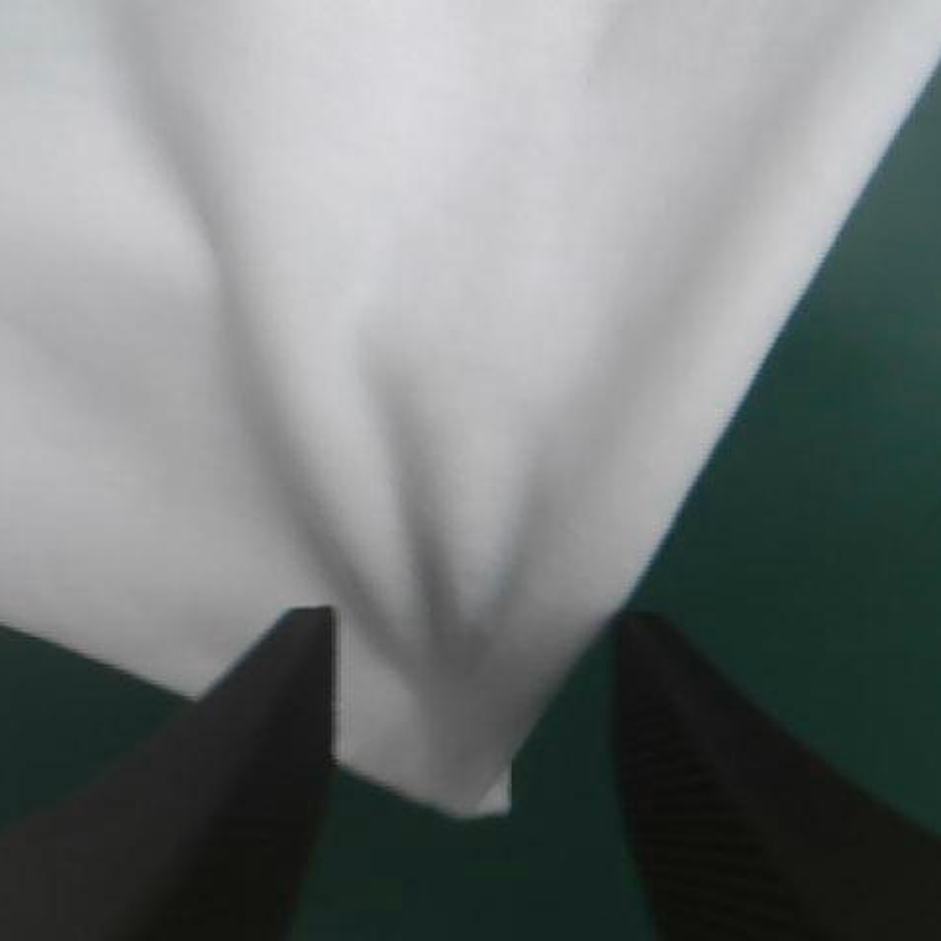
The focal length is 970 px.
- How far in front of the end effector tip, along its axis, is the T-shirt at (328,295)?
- Roughly 4.2 centimeters ahead of the tips.
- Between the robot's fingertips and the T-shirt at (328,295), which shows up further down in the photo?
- In the photo, the robot's fingertips appear further down.
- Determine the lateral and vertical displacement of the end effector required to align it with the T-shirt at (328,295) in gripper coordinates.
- Move 2.2 centimeters left and 4.0 centimeters up.
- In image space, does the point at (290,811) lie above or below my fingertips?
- The point at (290,811) appears below the fingertips in the camera image.
